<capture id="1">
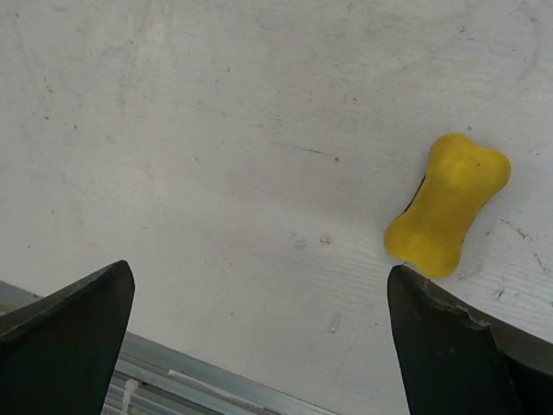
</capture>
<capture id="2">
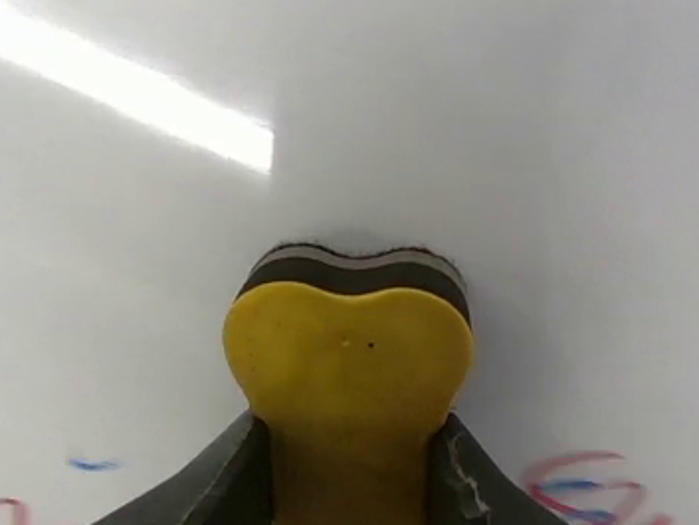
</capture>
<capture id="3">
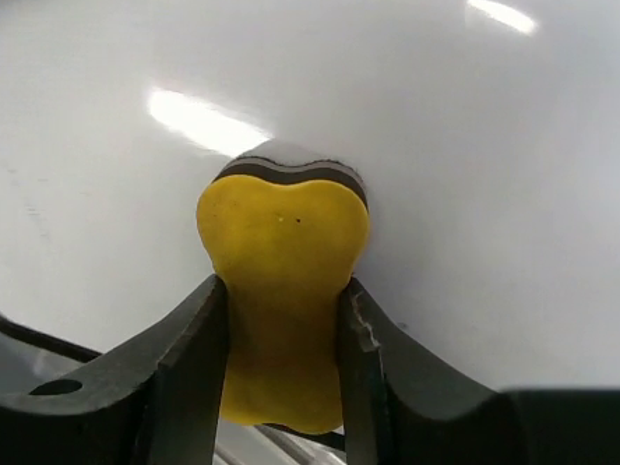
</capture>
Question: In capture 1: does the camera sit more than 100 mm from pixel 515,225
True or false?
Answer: True

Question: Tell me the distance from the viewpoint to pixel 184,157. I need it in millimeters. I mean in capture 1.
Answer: 310

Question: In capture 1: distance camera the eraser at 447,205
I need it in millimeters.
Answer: 243

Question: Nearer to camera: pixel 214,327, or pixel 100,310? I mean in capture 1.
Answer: pixel 100,310

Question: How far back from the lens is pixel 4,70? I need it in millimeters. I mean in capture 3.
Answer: 143

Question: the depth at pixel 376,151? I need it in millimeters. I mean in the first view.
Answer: 270

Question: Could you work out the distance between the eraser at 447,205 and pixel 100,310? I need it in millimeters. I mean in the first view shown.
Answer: 181

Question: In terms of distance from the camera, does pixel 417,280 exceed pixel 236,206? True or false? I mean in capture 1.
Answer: False

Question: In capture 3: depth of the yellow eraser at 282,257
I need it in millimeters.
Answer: 126

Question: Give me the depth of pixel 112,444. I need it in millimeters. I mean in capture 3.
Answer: 62

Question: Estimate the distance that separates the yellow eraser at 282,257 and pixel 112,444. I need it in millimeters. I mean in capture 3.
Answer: 68

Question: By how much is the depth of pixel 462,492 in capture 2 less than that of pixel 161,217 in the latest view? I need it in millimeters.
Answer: 53

